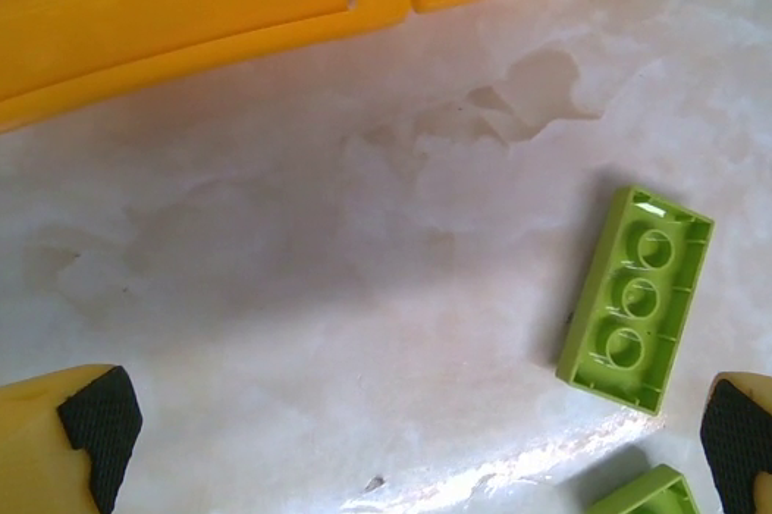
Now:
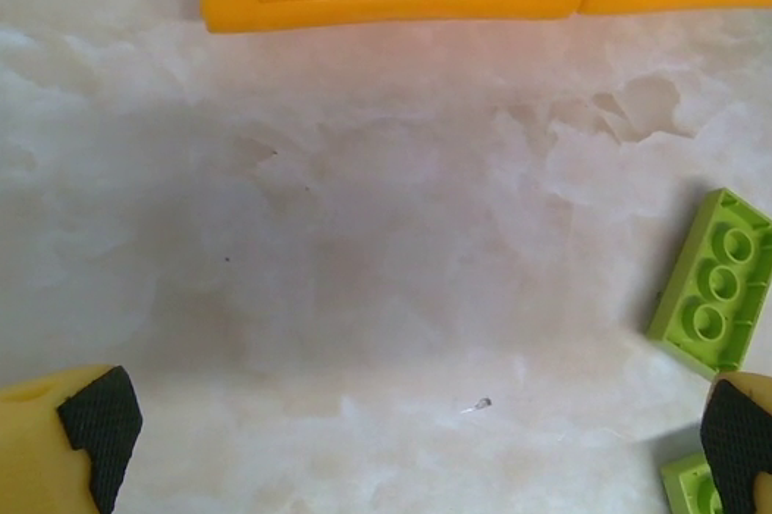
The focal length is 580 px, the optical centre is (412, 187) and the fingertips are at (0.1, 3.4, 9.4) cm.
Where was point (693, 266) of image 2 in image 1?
[602, 284]
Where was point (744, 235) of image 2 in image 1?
[663, 235]
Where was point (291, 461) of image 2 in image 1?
out of view
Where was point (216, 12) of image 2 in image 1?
out of view
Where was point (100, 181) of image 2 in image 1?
out of view
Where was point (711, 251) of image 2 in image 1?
[625, 261]
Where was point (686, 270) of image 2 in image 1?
[594, 291]
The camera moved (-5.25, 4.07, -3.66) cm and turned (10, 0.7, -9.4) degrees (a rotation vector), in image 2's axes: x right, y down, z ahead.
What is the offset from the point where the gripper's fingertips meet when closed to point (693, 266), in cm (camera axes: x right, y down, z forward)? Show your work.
Match in image 1: (602, 284)
Lens distortion: small
With the camera's turn undone = (602, 284) rotated by (-10, -0.7, 9.4) degrees = (576, 423)
Shift in y = 423 - 266 = 157 px
Pixels from centre = 423 - 187 = 236 px
Depth = (focal length * move down - pixels from centre * move ahead) / shift = (580 * 4.07 - 236 * (-3.66)) / 157 = (2360.6 - (-863.76)) / 157 = 3224.36 / 157 = 20.5 cm
Right of the camera = (x - centre x) * depth / focal length = (693 - 412) * 20.5 / 580 = 9.9 cm
Down from the camera = (y - centre y) * depth / focal length = (266 - 187) * 20.5 / 580 = 2.8 cm
Offset = (right, down, depth) - fingertips = (9.9, 2.8, 20.5) - (0.1, 3.4, 9.4) = (9.8, -0.6, 11.1) cm
If I closed now, would that point be between the fingertips? no
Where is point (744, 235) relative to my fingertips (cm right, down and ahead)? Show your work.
Match in image 1: (663, 235)
Lens distortion: small
With the camera's turn undone = (663, 235) rotated by (-10, -0.7, 9.4) degrees = (644, 380)
Shift in y = 380 - 235 = 145 px
Pixels from centre = 380 - 187 = 193 px
Depth = (focal length * move down - pixels from centre * move ahead) / shift = (580 * 4.07 - 193 * (-3.66)) / 145 = (2360.6 - (-706.38)) / 145 = 3066.98 / 145 = 21.2 cm
Right of the camera ≈ 12.3 cm
Down from the camera ≈ 1.8 cm
Offset = (right, down, depth) - fingertips = (12.3, 1.8, 21.2) - (0.1, 3.4, 9.4) = (12.2, -1.6, 11.8) cm
If I closed now, would that point be between the fingertips? no
